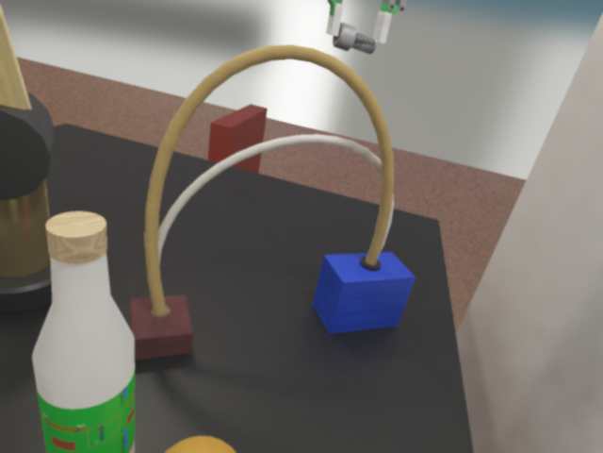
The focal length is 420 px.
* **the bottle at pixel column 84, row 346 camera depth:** 25.2 cm
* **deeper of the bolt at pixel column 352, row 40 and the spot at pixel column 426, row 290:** the spot at pixel column 426, row 290
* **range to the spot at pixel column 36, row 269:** 48.9 cm
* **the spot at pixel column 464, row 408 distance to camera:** 47.2 cm
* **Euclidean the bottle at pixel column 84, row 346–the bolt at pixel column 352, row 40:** 46.0 cm
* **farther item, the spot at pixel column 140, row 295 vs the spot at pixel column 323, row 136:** the spot at pixel column 140, row 295
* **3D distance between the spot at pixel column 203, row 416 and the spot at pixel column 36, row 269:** 26.7 cm
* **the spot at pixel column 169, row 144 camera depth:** 40.7 cm
